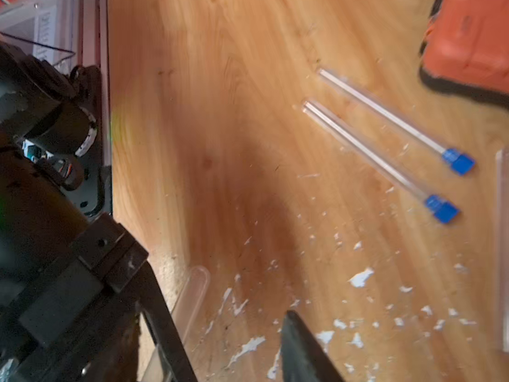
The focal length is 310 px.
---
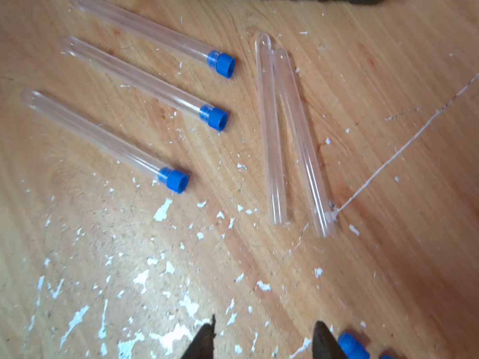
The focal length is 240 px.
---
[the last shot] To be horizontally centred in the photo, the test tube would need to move right.
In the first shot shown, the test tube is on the right.
